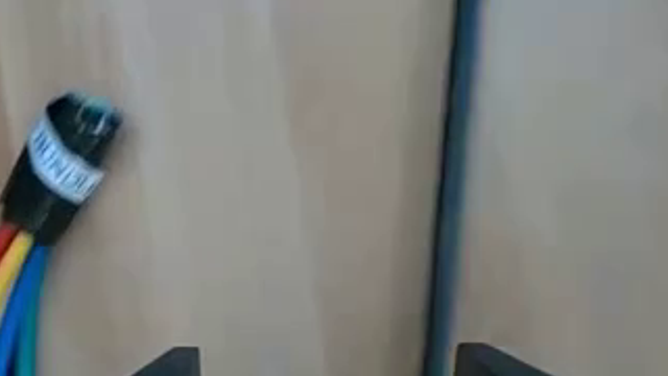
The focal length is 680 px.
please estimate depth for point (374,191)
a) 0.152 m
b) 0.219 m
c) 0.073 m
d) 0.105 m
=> a) 0.152 m
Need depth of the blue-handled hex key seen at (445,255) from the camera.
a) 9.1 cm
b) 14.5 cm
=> b) 14.5 cm
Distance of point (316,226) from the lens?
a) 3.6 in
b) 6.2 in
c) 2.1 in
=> b) 6.2 in
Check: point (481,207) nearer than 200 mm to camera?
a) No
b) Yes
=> b) Yes
